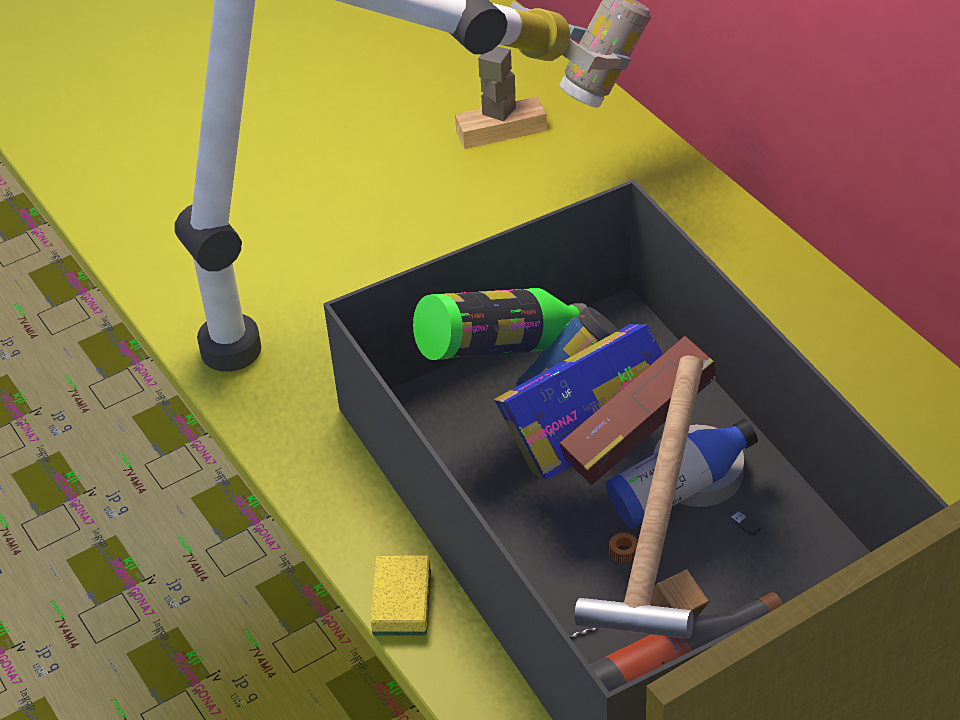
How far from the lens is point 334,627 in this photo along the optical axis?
9.912 ft

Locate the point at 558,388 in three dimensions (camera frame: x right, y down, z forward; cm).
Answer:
(8.2, 3.0, 196.4)

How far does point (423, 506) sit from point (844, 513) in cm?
45.2

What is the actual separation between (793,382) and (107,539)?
1.540 m

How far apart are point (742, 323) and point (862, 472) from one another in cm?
22.4

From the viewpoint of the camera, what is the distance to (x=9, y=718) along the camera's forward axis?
2.929 metres

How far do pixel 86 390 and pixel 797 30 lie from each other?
1.646 meters

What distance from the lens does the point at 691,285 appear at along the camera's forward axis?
2.142m

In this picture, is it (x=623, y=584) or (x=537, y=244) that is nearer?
(x=623, y=584)

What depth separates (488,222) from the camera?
94.58 inches

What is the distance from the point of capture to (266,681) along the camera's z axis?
2.954m

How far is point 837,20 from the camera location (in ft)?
7.270

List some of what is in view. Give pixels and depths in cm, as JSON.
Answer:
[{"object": "bottle", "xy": [489, 322], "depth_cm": 199.8}]

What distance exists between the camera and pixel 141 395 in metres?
3.409

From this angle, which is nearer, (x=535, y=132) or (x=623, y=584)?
(x=623, y=584)

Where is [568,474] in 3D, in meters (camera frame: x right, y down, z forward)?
(0.099, 0.128, 2.093)

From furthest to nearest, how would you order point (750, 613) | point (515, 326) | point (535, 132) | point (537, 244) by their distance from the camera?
point (535, 132) > point (537, 244) > point (515, 326) > point (750, 613)

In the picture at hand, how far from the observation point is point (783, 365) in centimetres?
201.2
